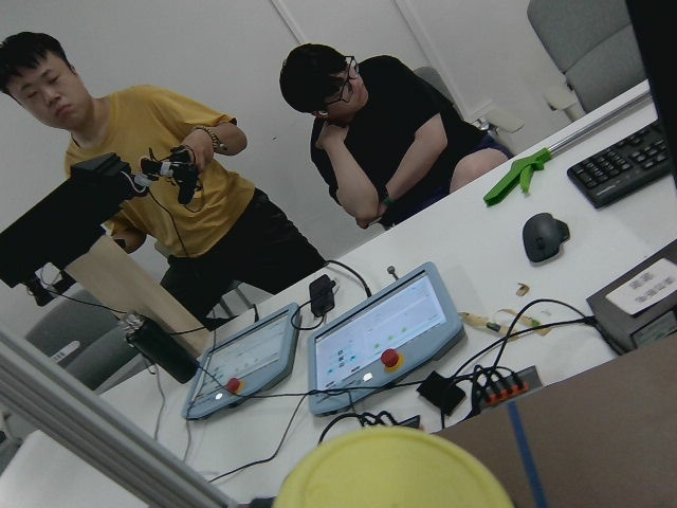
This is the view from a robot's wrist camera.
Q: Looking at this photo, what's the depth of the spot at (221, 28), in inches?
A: 82.2 inches.
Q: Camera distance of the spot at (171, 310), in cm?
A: 129.3 centimeters.
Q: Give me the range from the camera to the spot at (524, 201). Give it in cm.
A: 94.9 centimeters.
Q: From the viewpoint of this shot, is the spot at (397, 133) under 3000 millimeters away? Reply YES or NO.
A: YES.
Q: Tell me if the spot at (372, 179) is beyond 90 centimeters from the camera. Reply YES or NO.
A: YES.
